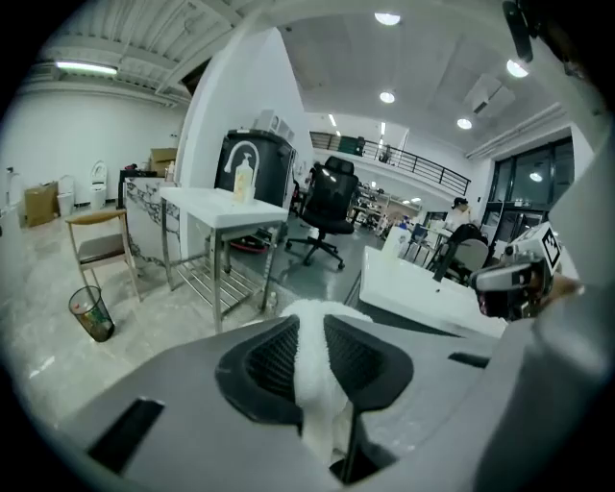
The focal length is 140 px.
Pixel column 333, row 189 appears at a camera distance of 162 centimeters.
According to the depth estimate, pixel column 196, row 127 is 77 centimeters from the camera.
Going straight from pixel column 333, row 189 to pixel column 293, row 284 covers 117 centimeters.
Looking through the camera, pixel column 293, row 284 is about 103 centimeters away.
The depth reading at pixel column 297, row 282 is 107 centimeters.
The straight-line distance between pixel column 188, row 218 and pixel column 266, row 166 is 80 centimeters.
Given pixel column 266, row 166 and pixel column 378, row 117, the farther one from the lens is pixel column 378, row 117.
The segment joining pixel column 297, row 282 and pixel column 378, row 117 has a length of 748 centimeters.
